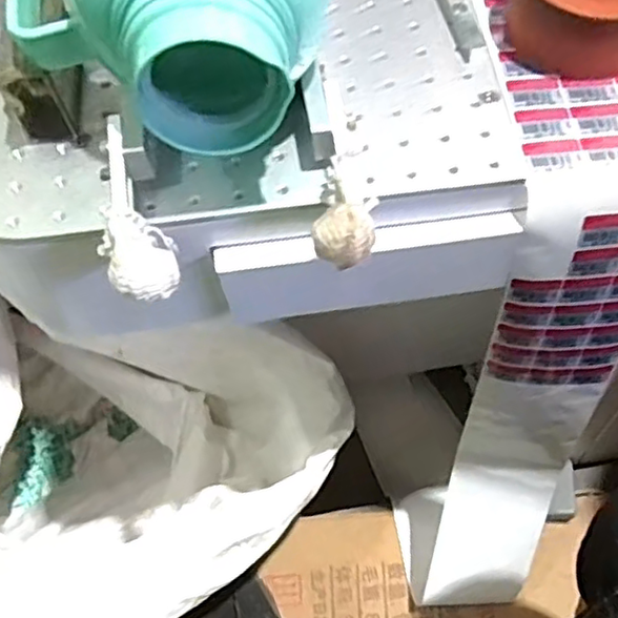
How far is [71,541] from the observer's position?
787 mm

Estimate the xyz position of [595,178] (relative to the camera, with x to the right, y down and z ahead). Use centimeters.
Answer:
(16.9, -7.7, 40.5)

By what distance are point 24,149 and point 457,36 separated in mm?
272

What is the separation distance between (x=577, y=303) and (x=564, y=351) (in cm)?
5.8

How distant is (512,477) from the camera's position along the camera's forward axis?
67.9cm

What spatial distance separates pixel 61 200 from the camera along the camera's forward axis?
0.416 metres

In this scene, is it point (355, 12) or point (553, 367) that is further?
point (553, 367)

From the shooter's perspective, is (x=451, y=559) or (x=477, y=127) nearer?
(x=477, y=127)

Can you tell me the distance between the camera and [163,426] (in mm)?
906

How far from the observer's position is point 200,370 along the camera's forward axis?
0.847m

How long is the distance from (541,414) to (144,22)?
1.416 feet

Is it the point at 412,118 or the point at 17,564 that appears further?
the point at 17,564

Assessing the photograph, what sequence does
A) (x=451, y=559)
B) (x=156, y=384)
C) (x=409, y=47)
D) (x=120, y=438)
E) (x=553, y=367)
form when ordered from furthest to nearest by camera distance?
(x=120, y=438)
(x=156, y=384)
(x=451, y=559)
(x=553, y=367)
(x=409, y=47)

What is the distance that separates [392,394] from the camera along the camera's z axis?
106.5cm

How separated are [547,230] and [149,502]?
63.9 centimetres

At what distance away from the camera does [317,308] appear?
1.533ft

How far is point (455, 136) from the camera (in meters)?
0.418

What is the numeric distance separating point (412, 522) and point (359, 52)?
1.879 ft

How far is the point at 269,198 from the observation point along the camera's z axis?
0.405 metres

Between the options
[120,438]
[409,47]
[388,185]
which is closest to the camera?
[388,185]

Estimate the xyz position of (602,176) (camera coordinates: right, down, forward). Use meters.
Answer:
(0.174, -0.078, 0.405)

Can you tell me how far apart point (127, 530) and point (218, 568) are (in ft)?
0.715

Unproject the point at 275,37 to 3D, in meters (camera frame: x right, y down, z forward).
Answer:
(-0.014, -0.125, 0.343)
